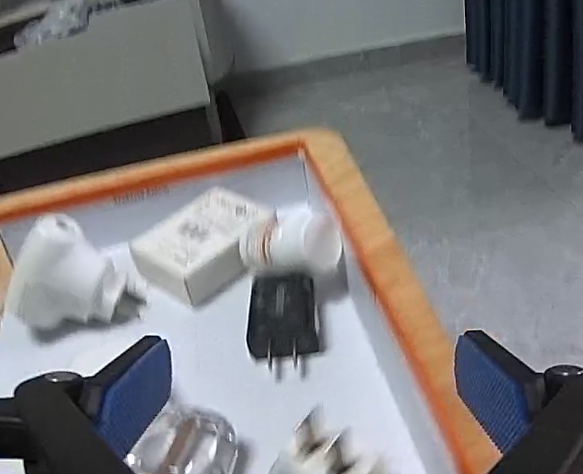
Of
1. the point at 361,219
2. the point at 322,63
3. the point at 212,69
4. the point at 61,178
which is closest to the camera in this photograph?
the point at 361,219

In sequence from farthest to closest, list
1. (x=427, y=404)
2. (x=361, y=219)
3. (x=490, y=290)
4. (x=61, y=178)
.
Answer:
(x=61, y=178) > (x=490, y=290) > (x=361, y=219) > (x=427, y=404)

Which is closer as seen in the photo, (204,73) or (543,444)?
(543,444)

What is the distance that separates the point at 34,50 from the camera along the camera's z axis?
1.070 m

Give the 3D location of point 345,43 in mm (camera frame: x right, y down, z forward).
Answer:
(156, -562, 1694)

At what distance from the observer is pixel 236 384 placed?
29.8 centimetres

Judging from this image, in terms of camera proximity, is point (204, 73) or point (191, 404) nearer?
point (191, 404)

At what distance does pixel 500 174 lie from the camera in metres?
1.176

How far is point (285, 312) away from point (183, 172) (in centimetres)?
14.8

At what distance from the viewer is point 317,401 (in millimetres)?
281

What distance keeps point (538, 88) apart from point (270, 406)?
1.239 m

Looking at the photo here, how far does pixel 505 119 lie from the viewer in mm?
1373

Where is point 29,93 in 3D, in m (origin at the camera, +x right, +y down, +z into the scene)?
(-0.530, -0.282, 1.112)

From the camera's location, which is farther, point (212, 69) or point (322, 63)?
point (322, 63)

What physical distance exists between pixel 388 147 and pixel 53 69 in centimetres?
74.5

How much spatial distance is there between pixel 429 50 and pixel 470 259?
970mm

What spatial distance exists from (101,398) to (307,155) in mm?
318

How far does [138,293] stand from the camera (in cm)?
36.4

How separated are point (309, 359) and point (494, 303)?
0.646 metres

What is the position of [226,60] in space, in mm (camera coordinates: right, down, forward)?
(-152, -409, 1360)

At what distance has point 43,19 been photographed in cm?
112.9

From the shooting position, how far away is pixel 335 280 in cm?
35.1

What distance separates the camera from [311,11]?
1.622m
